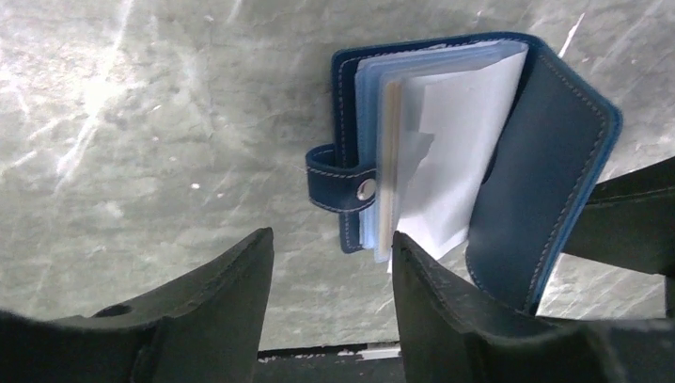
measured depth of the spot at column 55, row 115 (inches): 5.7
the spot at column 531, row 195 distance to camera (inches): 5.6
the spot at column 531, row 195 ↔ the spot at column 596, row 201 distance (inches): 1.2
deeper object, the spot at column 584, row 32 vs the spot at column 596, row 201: spot at column 584, row 32
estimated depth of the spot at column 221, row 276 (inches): 3.8
